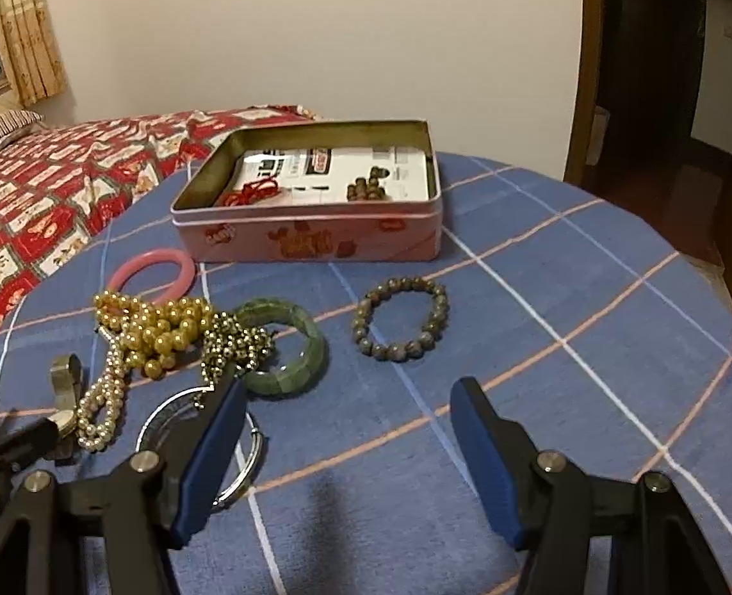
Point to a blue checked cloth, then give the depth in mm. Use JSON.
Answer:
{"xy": [579, 296], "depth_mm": 228}

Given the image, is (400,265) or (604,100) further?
(604,100)

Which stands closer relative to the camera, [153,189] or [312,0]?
[153,189]

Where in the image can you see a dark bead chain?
(232,343)

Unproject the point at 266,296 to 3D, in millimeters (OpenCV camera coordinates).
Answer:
(-65, -1, 253)

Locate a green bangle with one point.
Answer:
[300,346]

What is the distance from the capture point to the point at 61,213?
36.1 cm

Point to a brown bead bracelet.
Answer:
(399, 319)

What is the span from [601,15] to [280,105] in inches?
40.93

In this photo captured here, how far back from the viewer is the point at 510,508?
0.226ft

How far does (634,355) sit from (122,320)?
0.325m

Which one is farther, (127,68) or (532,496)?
(127,68)

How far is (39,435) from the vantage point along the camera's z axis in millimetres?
132

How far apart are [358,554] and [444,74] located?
1401 millimetres

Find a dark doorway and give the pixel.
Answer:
(649, 13)

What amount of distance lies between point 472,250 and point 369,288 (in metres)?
0.082

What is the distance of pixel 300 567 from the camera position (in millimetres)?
129

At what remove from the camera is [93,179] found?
1.416ft

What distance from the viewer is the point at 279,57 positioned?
1382 mm

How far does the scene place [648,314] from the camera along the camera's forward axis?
206 mm

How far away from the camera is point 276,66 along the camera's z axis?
1415 mm

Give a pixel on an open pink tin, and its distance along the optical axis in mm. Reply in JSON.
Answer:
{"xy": [310, 225], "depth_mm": 256}

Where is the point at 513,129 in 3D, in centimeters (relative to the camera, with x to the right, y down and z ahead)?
(52.9, -58.5, 122.2)
